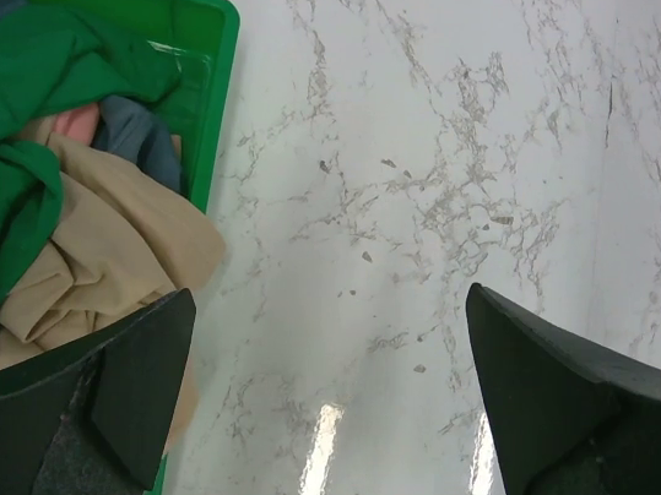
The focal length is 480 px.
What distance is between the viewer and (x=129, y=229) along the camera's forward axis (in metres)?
0.273

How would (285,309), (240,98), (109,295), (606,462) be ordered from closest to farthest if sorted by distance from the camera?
1. (606,462)
2. (109,295)
3. (285,309)
4. (240,98)

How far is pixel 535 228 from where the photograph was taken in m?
0.472

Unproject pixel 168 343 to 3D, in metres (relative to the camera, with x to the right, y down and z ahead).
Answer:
(-0.043, 0.026, 0.128)

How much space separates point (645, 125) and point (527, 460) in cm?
58.3

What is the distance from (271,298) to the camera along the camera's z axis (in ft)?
1.253

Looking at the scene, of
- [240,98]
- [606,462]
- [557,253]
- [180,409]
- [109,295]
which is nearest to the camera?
[606,462]

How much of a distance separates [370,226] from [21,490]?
364mm

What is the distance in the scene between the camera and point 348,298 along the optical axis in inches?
15.79

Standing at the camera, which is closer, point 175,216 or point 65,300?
point 65,300

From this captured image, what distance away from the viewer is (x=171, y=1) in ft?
1.148

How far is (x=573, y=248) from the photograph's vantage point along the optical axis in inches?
18.94

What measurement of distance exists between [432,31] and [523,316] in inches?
17.46

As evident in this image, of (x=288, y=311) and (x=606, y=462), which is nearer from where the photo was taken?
(x=606, y=462)

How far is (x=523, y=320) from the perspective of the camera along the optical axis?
0.113 meters

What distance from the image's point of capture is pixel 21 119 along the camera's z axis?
0.261 meters

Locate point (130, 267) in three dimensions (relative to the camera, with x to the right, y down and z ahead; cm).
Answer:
(-10.5, 1.1, 25.3)

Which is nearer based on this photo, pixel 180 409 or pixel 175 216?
pixel 180 409

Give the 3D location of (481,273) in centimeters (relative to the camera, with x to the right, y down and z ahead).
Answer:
(13.9, 2.4, 44.4)

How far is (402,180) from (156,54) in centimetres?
23.3

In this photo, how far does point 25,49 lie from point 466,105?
37.5 cm

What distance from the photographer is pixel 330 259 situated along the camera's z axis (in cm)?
40.3

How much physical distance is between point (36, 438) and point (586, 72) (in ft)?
2.035
